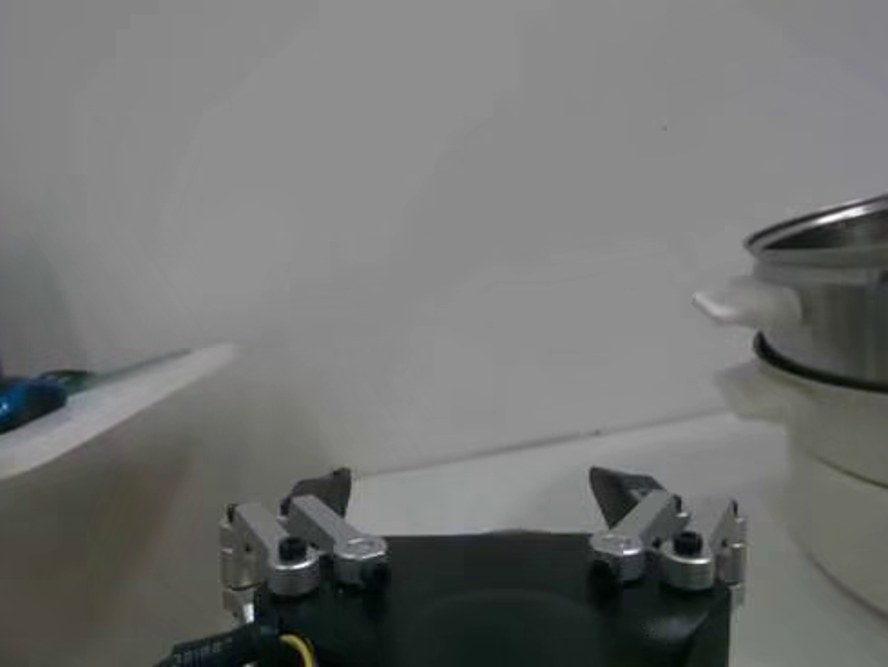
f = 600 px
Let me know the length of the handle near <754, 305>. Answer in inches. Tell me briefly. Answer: Based on the photo, the length of the handle near <754, 305> is estimated at 2.3 in.
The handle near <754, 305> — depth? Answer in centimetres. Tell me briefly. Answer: The camera sees the handle near <754, 305> at a depth of 34.2 cm.
